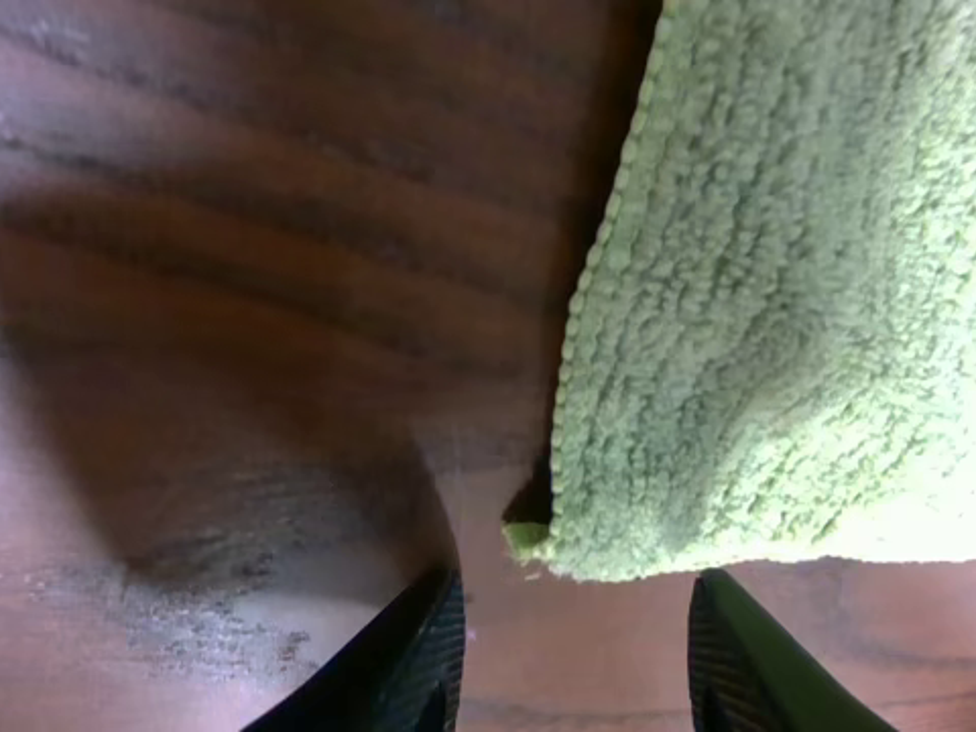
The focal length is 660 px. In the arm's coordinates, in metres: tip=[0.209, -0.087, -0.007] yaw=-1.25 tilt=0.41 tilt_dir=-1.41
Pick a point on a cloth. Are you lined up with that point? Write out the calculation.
Cloth: pixel (891, 287)
Spot straight below the gripper: (553, 581)
Error right in the picture ≈ 0.051 m
Error up in the picture ≈ 0.040 m
Picture right, in the arm's axes = (cos(yaw), sin(yaw)) = (cos(-1.25), sin(-1.25)) = (0.315, -0.949)
Picture up, in the arm's axes = (-sin(yaw), cos(yaw)) = (0.949, 0.315)
Move = error right × picture right + error up × picture up = 0.051 × (0.315, -0.949) + 0.040 × (0.949, 0.315) = (0.054, -0.036) m
Target = tip + move = (0.209, -0.087) + (0.054, -0.036) = (0.263, -0.123) m
Distance to move = √(0.054² + (-0.036)²) = 0.065 m
Lined up (within 0.02 m)? 0.065 ≥ 0.02, so no
